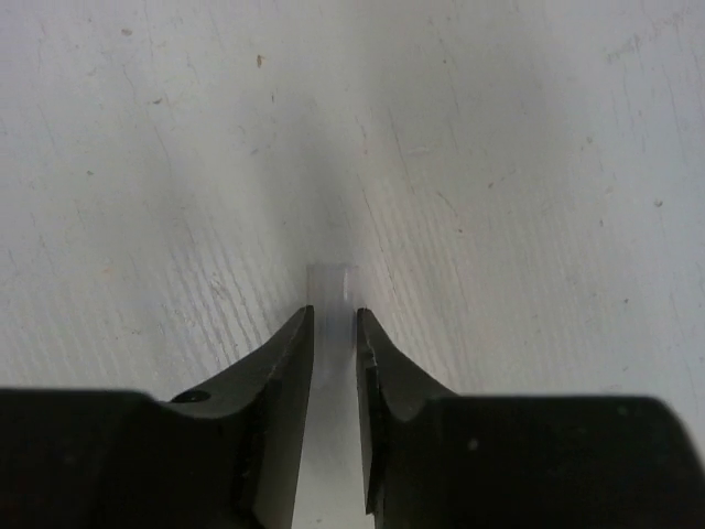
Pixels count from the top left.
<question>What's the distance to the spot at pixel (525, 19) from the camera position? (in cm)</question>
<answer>14.1 centimeters.</answer>
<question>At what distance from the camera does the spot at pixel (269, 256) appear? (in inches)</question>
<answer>5.8 inches.</answer>
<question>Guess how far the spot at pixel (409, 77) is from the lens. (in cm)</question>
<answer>14.1 centimeters.</answer>
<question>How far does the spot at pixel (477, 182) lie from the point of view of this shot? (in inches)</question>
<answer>5.8 inches.</answer>
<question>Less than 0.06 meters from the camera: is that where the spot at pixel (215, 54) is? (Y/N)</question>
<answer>N.</answer>
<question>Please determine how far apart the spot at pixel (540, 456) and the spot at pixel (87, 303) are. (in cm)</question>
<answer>15.4 centimeters.</answer>
